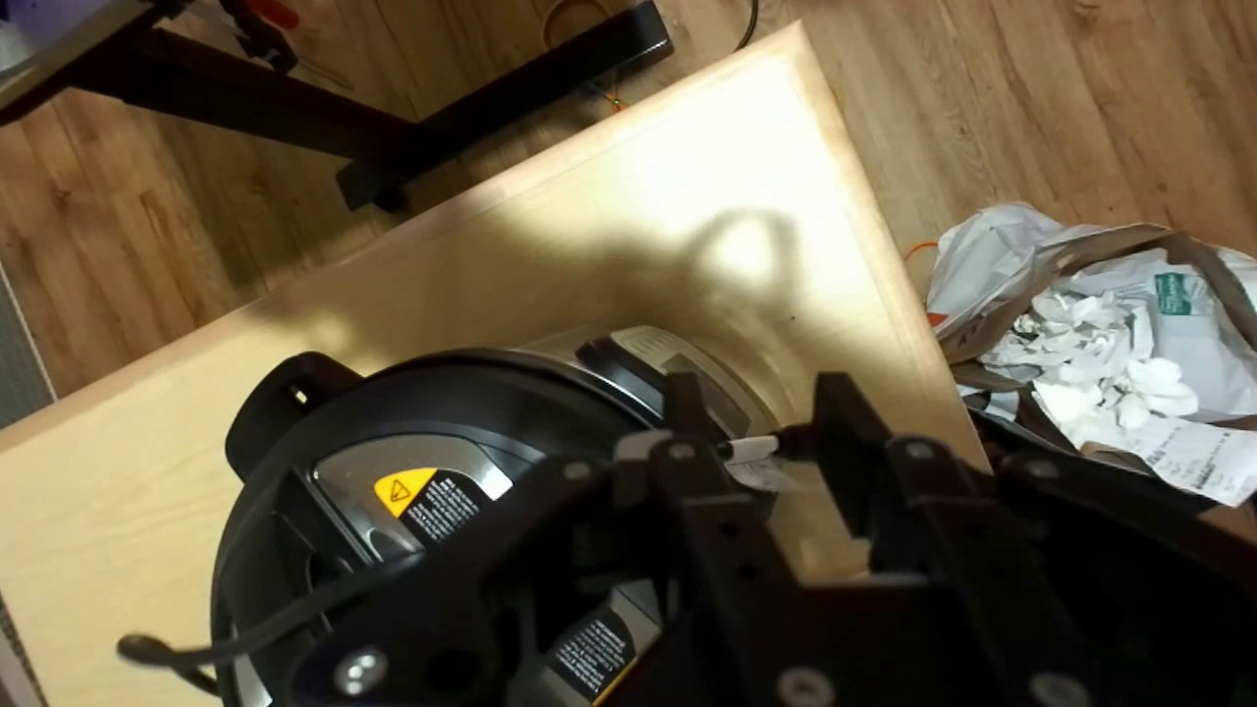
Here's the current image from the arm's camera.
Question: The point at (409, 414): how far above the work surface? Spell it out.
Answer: Twenty-six centimetres.

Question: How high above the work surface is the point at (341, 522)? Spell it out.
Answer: Twenty-seven centimetres.

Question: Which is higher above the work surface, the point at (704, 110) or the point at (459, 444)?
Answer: The point at (459, 444).

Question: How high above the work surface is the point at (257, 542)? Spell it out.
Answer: Twenty-seven centimetres.

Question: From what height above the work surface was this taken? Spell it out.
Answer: Fifty-three centimetres.

